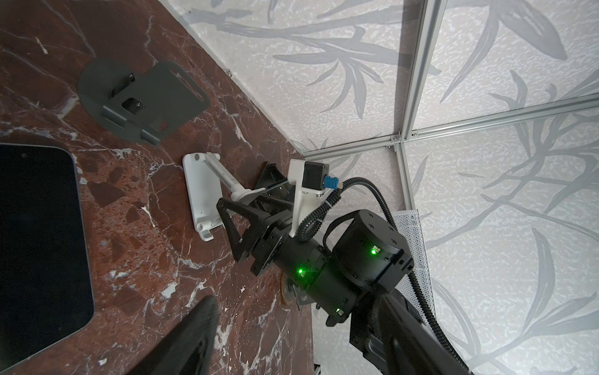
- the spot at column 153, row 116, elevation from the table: 50 millimeters.
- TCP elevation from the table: 220 millimeters.
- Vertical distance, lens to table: 259 millimeters.
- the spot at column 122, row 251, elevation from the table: 0 millimeters.
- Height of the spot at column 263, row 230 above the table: 134 millimeters.
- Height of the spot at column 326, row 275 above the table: 193 millimeters.
